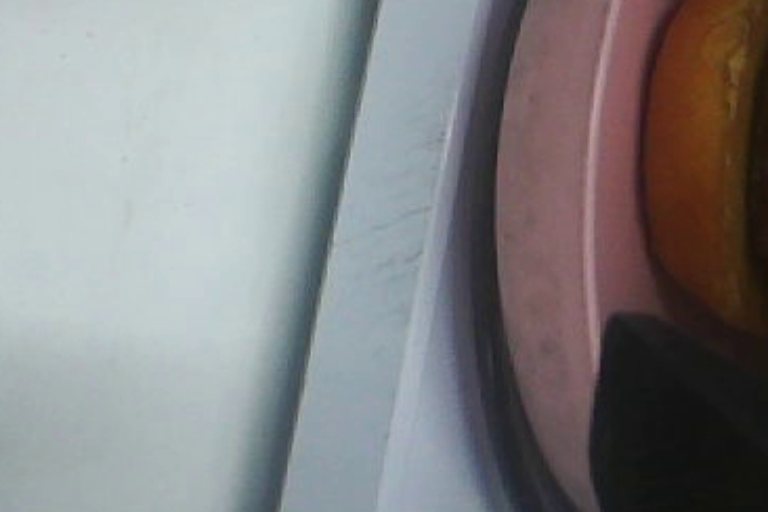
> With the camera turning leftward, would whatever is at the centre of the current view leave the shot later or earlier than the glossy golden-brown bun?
Later
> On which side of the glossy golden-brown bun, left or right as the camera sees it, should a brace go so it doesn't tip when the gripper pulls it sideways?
Left
